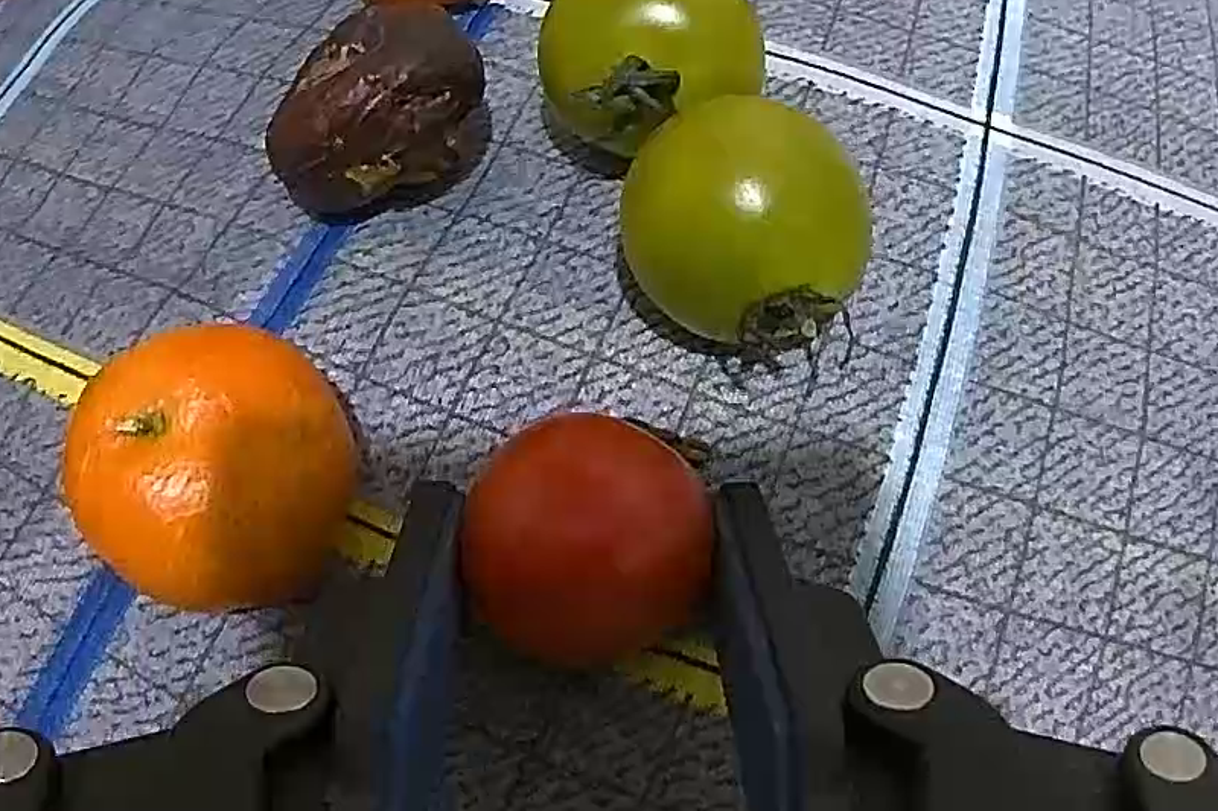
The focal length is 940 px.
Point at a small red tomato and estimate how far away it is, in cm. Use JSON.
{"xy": [585, 518], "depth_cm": 10.2}
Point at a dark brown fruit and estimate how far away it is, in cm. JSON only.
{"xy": [381, 113], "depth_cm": 13.9}
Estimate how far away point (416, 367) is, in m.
0.144
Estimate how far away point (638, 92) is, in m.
0.138
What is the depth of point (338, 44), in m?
0.153
